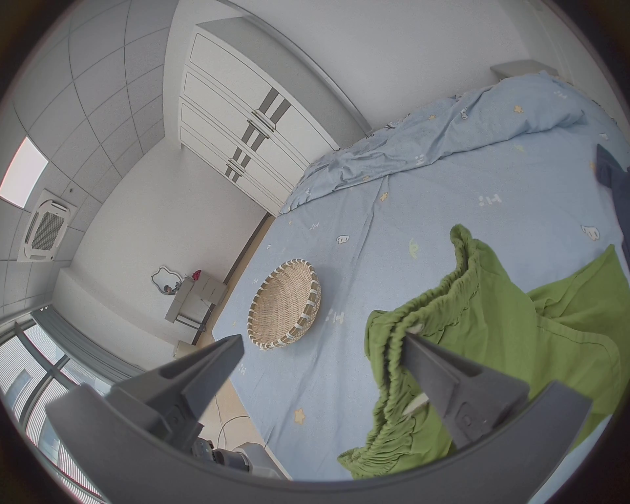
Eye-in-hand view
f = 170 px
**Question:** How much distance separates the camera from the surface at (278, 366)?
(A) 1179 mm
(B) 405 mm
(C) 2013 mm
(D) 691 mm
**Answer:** (B) 405 mm

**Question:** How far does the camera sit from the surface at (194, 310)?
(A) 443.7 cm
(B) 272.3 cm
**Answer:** (B) 272.3 cm

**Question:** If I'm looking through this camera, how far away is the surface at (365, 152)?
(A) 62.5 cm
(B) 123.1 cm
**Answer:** (A) 62.5 cm

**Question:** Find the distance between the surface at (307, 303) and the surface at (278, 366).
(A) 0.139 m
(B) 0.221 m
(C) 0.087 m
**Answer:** (B) 0.221 m

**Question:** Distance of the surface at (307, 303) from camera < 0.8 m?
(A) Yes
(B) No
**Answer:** (A) Yes

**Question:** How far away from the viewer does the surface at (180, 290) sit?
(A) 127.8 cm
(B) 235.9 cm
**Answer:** (B) 235.9 cm

